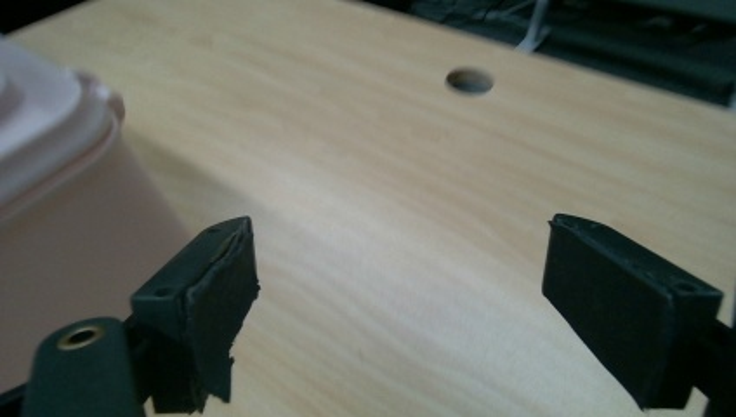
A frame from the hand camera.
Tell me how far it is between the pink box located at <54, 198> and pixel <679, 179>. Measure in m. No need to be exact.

0.40

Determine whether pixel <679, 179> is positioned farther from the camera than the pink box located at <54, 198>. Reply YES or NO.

YES.

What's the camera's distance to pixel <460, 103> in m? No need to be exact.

0.36

